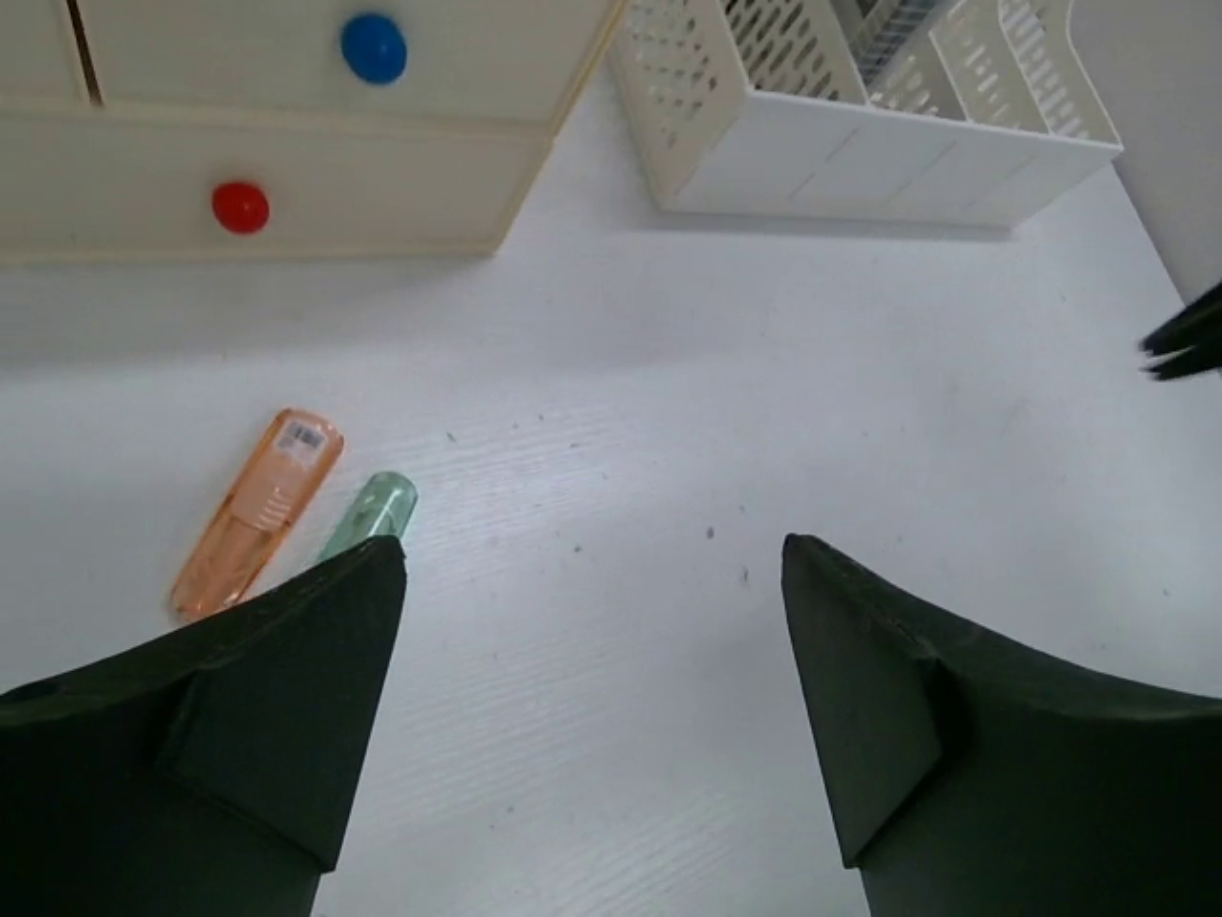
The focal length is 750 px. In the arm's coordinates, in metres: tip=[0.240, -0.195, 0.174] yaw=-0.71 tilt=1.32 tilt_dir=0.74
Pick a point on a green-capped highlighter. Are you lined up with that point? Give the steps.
Green-capped highlighter: at (384, 507)
Going straight down, the gripper lands at: (424, 664)
Offset right in the image: about -0.023 m
Offset up in the image: about 0.056 m
Image right, in the arm's axes = (cos(yaw), sin(yaw)) = (cos(-0.71), sin(-0.71)) = (0.758, -0.652)
Image up, in the arm's axes = (-sin(yaw), cos(yaw)) = (0.652, 0.758)
Move = offset right * image right + offset up * image up = -0.023 * (0.758, -0.652) + 0.056 * (0.652, 0.758) = (0.019, 0.057) m
Target = tip + move = (0.240, -0.195) + (0.019, 0.057) = (0.259, -0.138) m
Length of the move = sqrt(0.019^2 + 0.057^2) = 0.060 m
Lined up (within 0.02 m)? 0.060 >= 0.02, so no
